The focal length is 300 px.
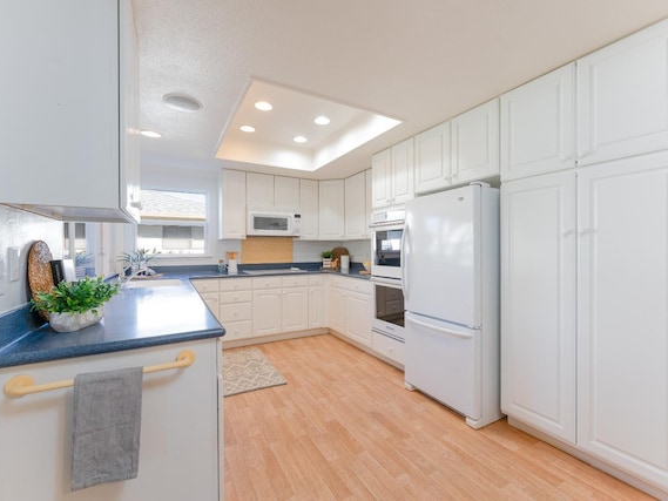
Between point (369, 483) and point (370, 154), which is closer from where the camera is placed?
point (369, 483)

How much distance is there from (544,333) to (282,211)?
3.45 metres

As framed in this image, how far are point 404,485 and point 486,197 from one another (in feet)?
6.02

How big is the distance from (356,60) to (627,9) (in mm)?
1302

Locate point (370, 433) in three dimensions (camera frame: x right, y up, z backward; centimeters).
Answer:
(25, -123, -203)

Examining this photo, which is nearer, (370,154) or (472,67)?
(472,67)

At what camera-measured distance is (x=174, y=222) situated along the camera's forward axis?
4.18 meters

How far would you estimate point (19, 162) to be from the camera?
100cm

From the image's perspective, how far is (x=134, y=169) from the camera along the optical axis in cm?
150

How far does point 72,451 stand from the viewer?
3.20ft

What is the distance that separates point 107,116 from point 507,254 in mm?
2260

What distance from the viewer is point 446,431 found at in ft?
6.66

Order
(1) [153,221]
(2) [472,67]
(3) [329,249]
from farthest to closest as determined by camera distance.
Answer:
(3) [329,249]
(1) [153,221]
(2) [472,67]

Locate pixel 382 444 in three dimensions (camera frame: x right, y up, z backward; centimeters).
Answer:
(31, -123, -191)

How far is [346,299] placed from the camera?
150 inches

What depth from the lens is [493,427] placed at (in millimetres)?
2060

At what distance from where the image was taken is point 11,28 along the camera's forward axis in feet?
3.23

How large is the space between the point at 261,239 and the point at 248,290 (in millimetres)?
1005

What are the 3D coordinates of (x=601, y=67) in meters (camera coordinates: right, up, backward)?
(1.45, 1.00, -1.57)

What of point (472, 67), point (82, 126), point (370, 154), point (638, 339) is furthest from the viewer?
point (370, 154)

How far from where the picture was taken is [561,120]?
5.66ft

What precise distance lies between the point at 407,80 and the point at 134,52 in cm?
151

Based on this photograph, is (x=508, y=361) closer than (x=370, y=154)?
Yes
